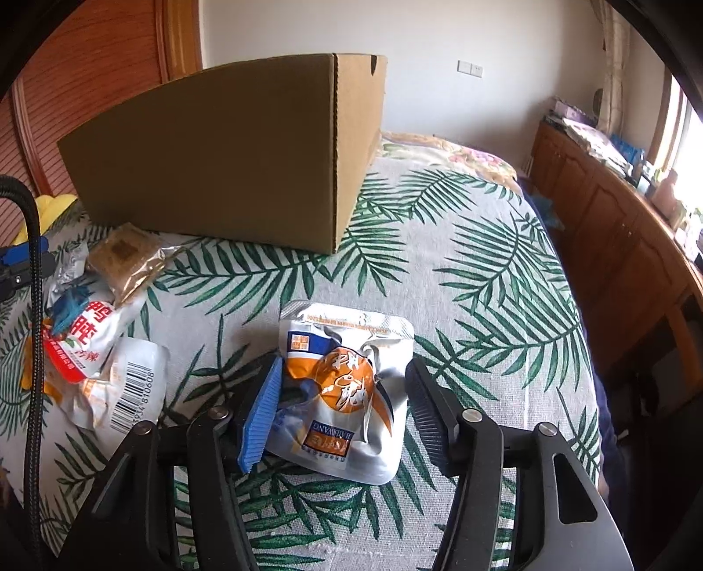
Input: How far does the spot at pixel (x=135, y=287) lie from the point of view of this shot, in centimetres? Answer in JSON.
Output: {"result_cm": 13.8}
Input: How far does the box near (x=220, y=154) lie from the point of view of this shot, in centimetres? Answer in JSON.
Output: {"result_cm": 12.6}
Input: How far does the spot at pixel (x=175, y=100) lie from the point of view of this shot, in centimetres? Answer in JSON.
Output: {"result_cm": 9.8}
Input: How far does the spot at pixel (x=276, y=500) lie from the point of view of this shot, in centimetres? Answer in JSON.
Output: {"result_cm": 8.5}
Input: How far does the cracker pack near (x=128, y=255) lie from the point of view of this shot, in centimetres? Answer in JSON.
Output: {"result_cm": 14.6}
